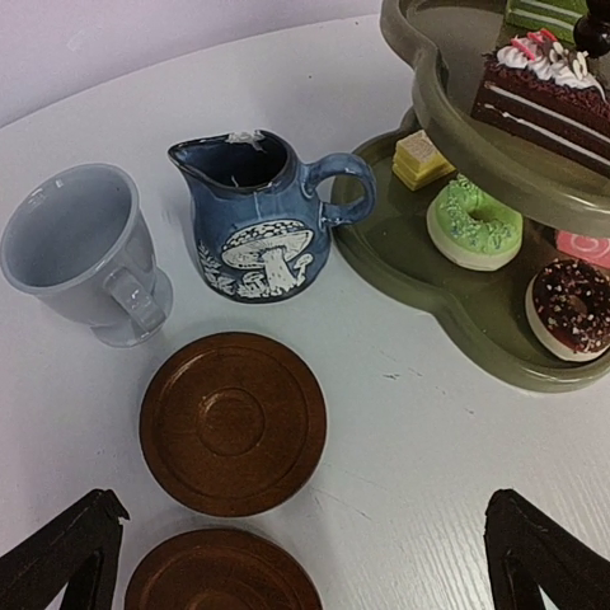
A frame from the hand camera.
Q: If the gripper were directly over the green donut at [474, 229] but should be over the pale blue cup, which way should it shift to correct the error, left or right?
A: left
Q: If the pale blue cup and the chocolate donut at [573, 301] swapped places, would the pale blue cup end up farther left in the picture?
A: no
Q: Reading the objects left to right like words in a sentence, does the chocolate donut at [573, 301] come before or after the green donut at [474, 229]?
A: after
